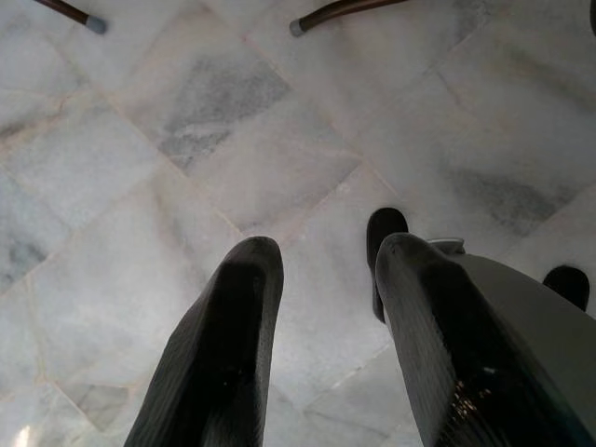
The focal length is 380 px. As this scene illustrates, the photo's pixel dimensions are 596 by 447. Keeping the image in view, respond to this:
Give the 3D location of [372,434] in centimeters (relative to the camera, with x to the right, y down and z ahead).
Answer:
(12.5, 37.1, 66.2)

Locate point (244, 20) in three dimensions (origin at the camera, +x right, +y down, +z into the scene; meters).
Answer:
(-0.103, -0.372, 0.694)

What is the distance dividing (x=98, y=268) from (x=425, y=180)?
24.48 inches

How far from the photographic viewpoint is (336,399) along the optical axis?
668 mm

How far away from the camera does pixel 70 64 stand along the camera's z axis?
2.384ft

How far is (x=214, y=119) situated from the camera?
695 mm

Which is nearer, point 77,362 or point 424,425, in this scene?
point 424,425

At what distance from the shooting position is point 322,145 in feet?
2.21

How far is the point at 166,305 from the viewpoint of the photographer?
2.303ft

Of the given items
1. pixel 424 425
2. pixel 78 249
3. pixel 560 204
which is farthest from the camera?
pixel 78 249

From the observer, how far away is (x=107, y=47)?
72.0 centimetres

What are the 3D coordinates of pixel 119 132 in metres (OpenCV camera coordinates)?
(-0.341, -0.170, 0.714)

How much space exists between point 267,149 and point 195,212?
176mm

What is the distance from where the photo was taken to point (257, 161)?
0.69 meters

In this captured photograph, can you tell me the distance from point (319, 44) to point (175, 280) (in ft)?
1.65

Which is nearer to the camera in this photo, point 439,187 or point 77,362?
point 439,187

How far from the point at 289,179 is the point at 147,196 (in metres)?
0.27

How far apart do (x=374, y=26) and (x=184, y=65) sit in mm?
352

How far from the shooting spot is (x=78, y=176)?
0.72m

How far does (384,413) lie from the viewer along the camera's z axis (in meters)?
0.66

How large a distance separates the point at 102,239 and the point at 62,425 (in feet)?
1.19

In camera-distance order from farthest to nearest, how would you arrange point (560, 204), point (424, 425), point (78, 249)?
point (78, 249) > point (560, 204) > point (424, 425)

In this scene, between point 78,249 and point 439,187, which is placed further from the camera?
point 78,249
